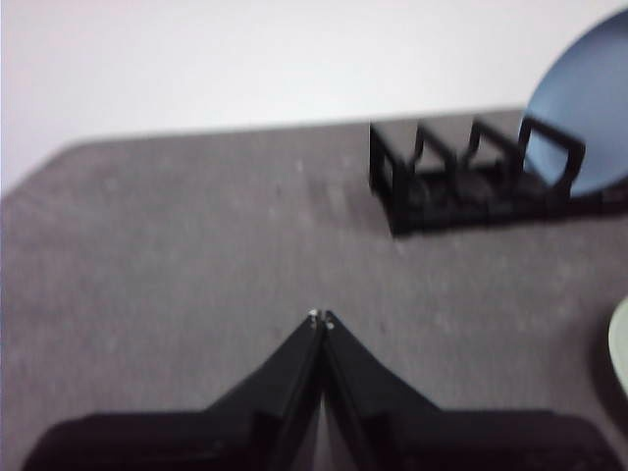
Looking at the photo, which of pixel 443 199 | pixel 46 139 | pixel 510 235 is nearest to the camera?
pixel 510 235

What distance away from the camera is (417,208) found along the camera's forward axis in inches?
16.67

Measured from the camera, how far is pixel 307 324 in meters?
0.120

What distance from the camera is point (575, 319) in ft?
1.033

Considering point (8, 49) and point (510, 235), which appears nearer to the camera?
point (510, 235)

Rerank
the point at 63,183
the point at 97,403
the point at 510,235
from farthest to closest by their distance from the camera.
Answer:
the point at 63,183 → the point at 510,235 → the point at 97,403

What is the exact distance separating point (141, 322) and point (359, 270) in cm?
17.7

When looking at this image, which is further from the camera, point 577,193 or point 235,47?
point 235,47

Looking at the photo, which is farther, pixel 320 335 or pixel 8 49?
pixel 8 49

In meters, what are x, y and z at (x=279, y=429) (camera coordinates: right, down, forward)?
(-0.007, 0.031, 0.071)

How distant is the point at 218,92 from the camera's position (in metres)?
0.732

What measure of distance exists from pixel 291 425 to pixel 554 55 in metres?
0.870

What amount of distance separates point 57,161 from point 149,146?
0.422 feet

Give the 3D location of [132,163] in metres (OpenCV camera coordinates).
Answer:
(-0.263, -0.102, 0.625)

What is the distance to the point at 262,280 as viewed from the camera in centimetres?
37.4

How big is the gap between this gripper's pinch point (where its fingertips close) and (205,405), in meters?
0.171

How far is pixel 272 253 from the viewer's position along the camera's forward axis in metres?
0.407

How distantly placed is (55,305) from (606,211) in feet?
1.642

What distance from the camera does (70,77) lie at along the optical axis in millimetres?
691

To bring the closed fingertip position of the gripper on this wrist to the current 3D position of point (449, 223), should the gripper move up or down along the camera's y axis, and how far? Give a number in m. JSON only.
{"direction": "up", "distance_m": 0.039}

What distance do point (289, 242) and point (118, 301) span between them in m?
0.155

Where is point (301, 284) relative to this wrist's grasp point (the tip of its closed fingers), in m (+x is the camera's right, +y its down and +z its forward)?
(-0.016, 0.013, 0.233)

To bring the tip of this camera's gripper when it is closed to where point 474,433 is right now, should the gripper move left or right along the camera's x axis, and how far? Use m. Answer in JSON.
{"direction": "right", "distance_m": 0.019}

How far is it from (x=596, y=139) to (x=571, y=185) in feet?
0.206

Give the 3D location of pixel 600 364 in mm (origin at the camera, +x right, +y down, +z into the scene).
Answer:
(174, 80, 279)

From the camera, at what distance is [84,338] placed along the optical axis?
32.5cm

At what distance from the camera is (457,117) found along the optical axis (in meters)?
0.752
